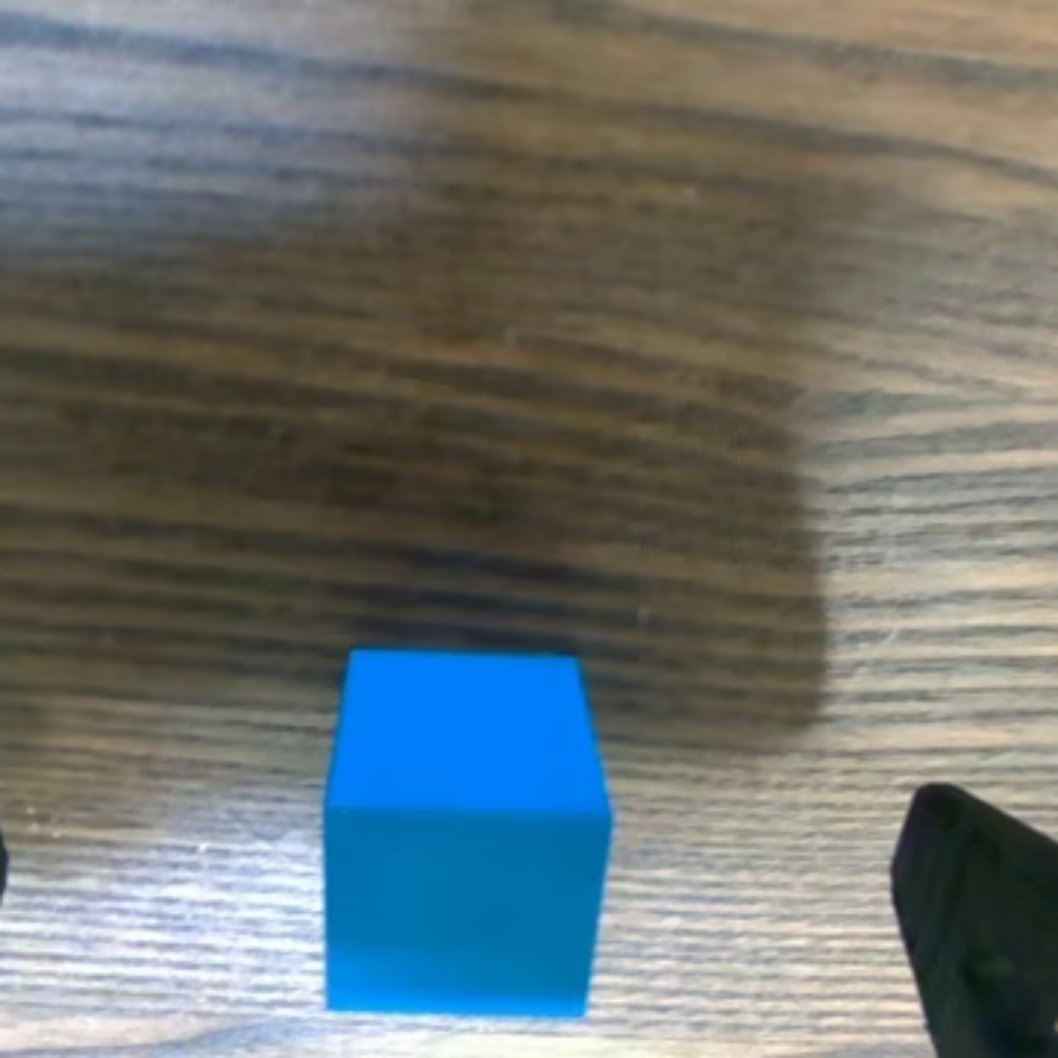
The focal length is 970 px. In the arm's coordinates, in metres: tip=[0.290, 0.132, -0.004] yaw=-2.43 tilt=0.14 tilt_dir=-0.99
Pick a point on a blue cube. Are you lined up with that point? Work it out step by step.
Blue cube: at (465, 839)
Going straight down, the gripper lands at: (448, 834)
Offset right in the image ≈ 0.001 m
Offset up in the image ≈ 0.009 m
Image right, in the arm's axes = (cos(yaw), sin(yaw)) = (cos(-2.43), sin(-2.43)) = (-0.757, -0.653)
Image up, in the arm's axes = (-sin(yaw), cos(yaw)) = (0.653, -0.757)
Move = offset right × image right + offset up × image up = 0.001 × (-0.757, -0.653) + 0.009 × (0.653, -0.757) = (0.005, -0.007) m
Goal = tip + move = (0.290, 0.132) + (0.005, -0.007) = (0.295, 0.125) m
Length of the move = √(0.005² + (-0.007)²) = 0.009 m
Lined up (within 0.02 m)? 0.009 < 0.02, so yes
